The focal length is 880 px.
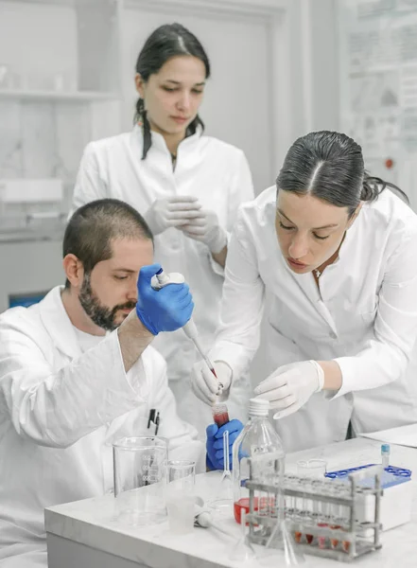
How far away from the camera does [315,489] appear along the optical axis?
4.10 feet

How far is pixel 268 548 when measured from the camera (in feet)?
4.17

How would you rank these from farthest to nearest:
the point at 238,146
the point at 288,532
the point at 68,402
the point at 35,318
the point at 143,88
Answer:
the point at 238,146 → the point at 143,88 → the point at 35,318 → the point at 68,402 → the point at 288,532

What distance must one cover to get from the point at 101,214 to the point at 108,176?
0.72 m

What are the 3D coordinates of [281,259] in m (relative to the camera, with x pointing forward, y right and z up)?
(2.09, 0.17, 0.06)

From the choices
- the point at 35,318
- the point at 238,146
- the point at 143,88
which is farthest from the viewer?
the point at 238,146

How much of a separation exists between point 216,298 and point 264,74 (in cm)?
170

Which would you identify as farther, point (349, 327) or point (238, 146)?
point (238, 146)

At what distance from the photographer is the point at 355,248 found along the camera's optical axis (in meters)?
2.04

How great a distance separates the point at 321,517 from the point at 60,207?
2313mm

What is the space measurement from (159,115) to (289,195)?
0.96m

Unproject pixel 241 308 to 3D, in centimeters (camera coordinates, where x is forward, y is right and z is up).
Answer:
(217, 8, -6)

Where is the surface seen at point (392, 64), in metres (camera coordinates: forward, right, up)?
(3.66, 0.76, 0.91)

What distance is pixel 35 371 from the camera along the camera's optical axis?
179 centimetres

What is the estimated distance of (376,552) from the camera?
1270 millimetres

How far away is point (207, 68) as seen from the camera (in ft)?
8.82

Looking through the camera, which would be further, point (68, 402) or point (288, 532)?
point (68, 402)

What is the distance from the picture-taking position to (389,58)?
12.0 ft

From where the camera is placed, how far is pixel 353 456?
181cm

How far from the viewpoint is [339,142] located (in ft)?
6.02

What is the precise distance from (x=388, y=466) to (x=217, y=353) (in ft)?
2.04

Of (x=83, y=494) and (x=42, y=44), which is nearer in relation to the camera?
(x=83, y=494)

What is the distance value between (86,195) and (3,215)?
0.65m
